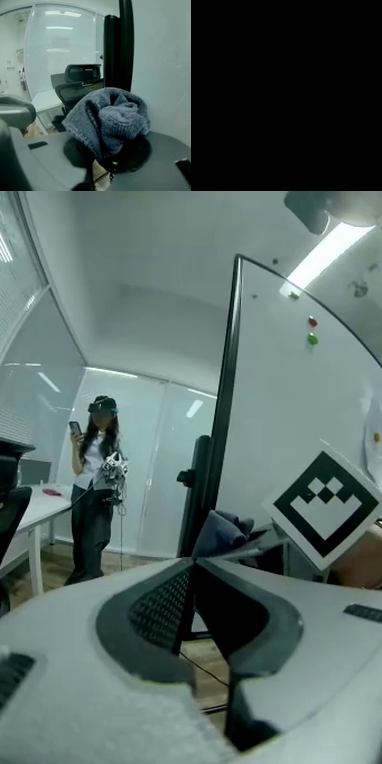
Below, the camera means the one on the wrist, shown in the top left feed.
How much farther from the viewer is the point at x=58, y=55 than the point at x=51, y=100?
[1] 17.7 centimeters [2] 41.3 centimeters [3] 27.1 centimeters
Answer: 1
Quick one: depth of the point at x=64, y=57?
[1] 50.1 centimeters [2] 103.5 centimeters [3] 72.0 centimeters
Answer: 2
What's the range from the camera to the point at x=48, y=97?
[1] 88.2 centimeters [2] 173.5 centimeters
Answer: 1
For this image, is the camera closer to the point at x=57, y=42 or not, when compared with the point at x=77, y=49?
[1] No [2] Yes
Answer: 2
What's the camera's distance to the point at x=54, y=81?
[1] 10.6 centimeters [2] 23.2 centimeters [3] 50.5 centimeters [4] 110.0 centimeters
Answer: 4
